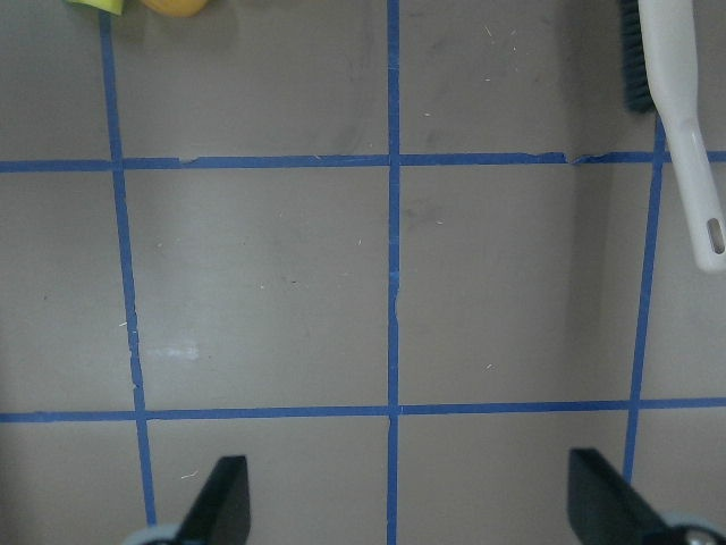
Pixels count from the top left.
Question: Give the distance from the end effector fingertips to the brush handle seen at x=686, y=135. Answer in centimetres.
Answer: 37.5 cm

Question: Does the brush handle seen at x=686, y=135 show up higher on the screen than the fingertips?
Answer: yes

